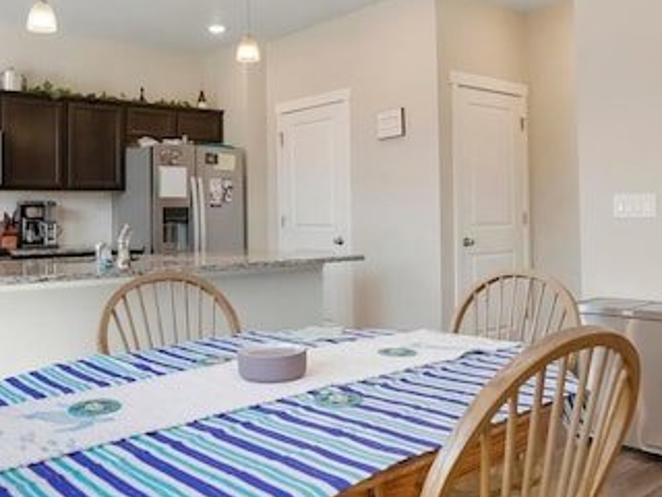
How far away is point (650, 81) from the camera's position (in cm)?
353

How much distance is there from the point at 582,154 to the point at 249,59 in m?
1.84

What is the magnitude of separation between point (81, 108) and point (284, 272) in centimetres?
270

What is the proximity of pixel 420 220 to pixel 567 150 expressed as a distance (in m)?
1.34

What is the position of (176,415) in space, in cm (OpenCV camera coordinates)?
(-30, 32, 132)

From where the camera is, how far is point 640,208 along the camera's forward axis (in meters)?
3.60

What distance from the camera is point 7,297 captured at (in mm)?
2736

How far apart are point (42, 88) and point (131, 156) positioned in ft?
2.84

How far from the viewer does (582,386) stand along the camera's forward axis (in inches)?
42.3

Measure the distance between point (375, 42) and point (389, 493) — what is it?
4253 millimetres

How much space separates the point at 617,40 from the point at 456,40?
1.29 metres

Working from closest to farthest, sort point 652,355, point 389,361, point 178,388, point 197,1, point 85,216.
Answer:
point 178,388, point 389,361, point 652,355, point 197,1, point 85,216

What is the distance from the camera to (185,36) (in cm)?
568

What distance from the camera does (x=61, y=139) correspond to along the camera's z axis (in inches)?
206

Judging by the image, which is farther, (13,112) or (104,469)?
(13,112)

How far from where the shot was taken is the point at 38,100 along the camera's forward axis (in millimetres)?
5126

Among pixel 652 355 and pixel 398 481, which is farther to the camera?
pixel 652 355

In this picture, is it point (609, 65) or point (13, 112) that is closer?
point (609, 65)

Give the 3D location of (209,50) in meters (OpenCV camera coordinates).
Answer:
(-1.12, -1.82, 6.23)

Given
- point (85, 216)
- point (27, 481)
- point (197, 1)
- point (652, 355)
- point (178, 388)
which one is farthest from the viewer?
point (85, 216)

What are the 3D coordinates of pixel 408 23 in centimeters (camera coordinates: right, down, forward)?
(51, -153, 471)

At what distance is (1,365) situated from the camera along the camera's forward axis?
8.97 ft

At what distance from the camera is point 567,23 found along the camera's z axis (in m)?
5.07
